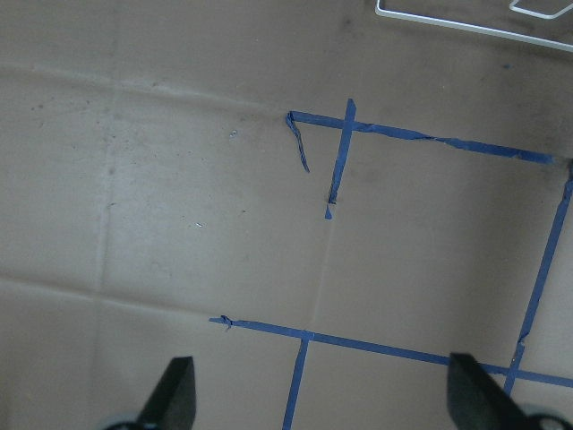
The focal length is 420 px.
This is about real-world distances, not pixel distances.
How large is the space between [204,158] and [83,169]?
0.443 ft

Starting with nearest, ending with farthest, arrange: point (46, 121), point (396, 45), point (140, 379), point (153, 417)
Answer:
point (153, 417) → point (396, 45) → point (46, 121) → point (140, 379)

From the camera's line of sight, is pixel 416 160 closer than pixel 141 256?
Yes

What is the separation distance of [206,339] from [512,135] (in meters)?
0.399

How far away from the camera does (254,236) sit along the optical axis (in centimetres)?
45.8

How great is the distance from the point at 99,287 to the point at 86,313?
3.8cm

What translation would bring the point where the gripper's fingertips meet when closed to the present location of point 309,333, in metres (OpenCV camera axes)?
(0.012, 0.077, 0.314)

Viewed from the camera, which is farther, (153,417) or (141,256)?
(141,256)

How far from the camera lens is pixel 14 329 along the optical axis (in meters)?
0.495

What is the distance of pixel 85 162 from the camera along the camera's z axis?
1.487ft

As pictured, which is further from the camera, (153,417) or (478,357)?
(478,357)

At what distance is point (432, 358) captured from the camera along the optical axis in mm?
471

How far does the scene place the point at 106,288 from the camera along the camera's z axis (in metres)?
0.479

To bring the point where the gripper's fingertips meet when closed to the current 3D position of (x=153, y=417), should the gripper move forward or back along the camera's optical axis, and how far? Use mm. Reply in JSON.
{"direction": "back", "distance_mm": 50}

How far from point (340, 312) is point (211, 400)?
0.623 ft

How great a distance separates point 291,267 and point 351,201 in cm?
9.8

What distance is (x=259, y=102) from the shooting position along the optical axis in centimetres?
43.2

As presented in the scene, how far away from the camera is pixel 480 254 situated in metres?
0.448

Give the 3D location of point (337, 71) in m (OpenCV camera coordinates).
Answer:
(0.050, -0.146, 0.422)

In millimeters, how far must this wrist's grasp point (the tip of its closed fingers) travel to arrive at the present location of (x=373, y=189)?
305

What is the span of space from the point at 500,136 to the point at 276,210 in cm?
24.3

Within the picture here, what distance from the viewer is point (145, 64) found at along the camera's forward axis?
0.431 m

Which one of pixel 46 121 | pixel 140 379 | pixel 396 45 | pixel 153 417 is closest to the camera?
pixel 153 417

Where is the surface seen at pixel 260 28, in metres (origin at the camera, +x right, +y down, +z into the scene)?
(-0.028, -0.188, 0.419)

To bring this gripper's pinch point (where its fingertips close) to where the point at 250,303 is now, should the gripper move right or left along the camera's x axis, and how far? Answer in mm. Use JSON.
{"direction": "left", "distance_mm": 55}

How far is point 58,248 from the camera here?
47.3cm

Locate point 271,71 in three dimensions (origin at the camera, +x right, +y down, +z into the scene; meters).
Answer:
(-0.017, -0.147, 0.426)
